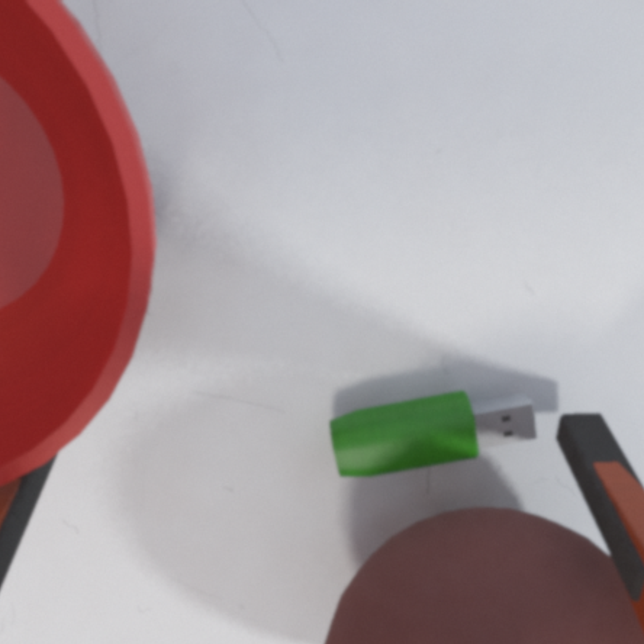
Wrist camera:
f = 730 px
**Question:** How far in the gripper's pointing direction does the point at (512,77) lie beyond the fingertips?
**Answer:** 1.9 centimetres

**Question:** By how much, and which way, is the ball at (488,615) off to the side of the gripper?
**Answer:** 2.8 centimetres to the right

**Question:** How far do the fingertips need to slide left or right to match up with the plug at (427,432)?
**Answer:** 2.3 centimetres to the right

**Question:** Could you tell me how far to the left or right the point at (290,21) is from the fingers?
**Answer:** 0.2 centimetres to the left

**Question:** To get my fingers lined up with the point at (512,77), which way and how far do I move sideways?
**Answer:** 3.7 centimetres to the right

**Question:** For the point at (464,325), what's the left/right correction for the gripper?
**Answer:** 3.2 centimetres to the right

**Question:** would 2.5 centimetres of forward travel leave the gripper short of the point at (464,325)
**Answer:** no

